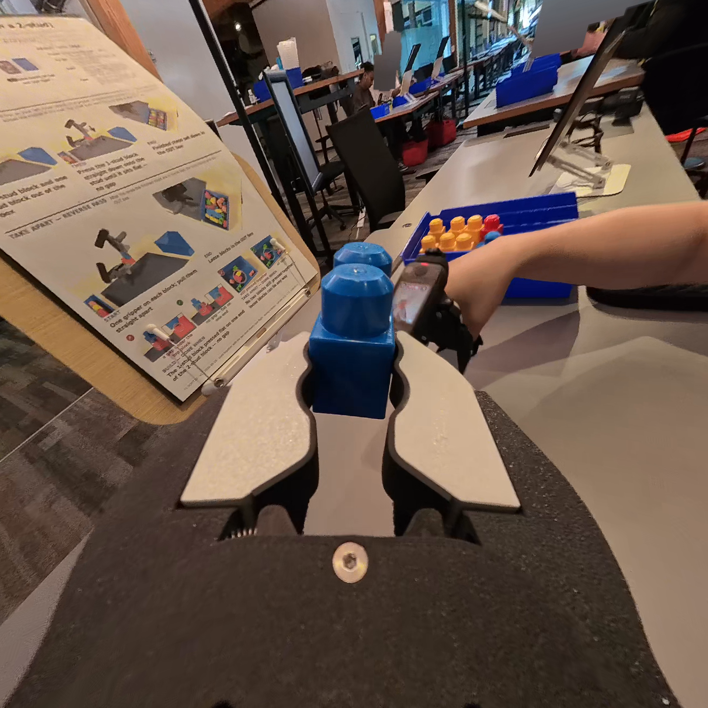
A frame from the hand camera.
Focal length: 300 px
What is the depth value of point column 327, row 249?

46.3 inches

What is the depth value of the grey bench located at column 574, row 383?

15.0 inches

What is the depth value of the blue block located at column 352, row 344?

4.2 inches

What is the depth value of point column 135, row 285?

12.5 inches

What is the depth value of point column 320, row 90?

90.8 inches

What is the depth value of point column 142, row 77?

14.9 inches

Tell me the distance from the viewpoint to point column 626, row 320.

17.0 inches

